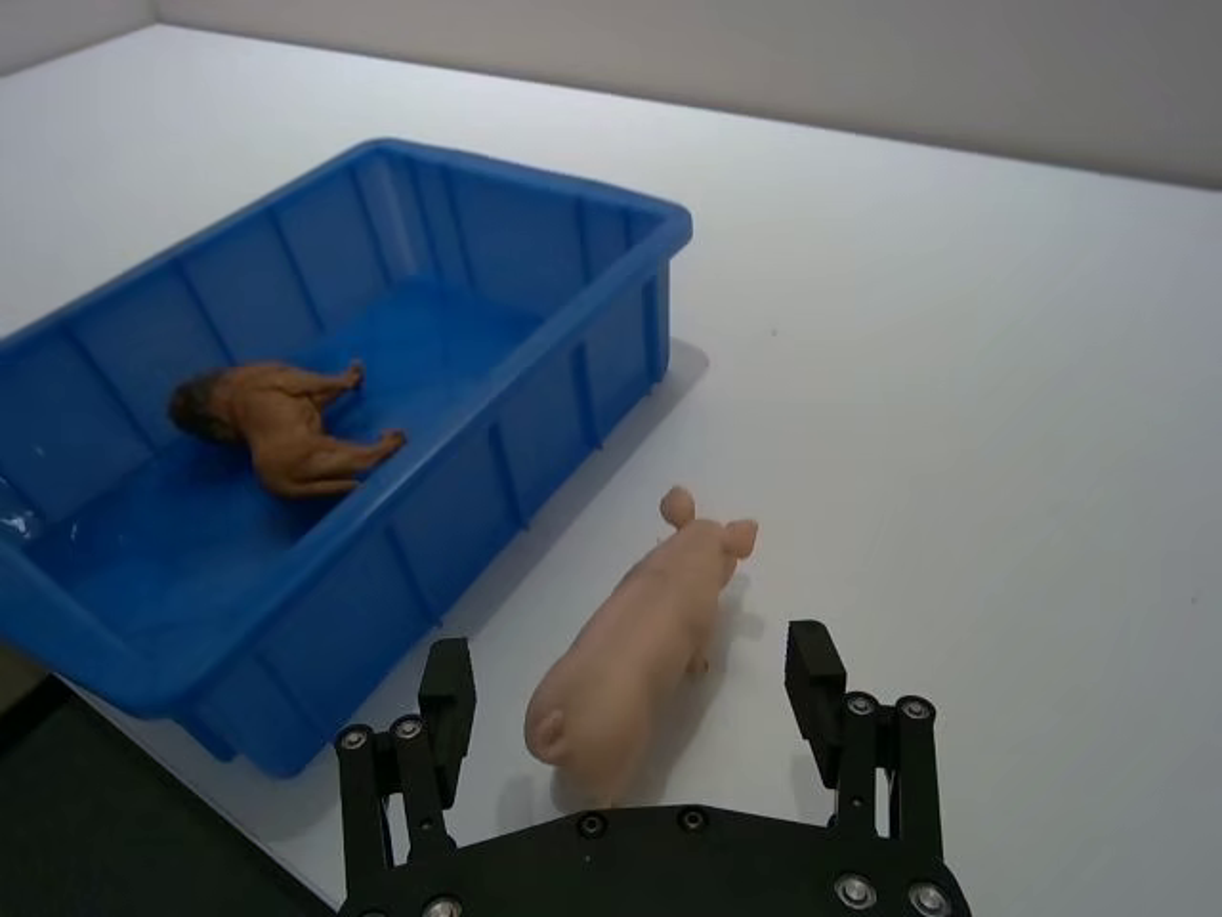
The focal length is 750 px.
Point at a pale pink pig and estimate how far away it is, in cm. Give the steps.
Location: (640, 640)
Edges: (561, 772), (723, 522)
Size in the image = sqrt((723 - 561)^2 + (772 - 522)^2) = 298 px
Actual size ≈ 8.3 cm
Distance from the camera = focal length * actual size / size in the image = 750 * 8.3 / 298 = 20.9 cm
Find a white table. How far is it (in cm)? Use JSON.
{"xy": [955, 383], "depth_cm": 31.5}
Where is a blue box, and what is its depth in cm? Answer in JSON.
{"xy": [543, 182], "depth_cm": 31.7}
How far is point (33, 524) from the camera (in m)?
0.28
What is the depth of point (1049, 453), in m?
0.28
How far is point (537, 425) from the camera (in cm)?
25.7
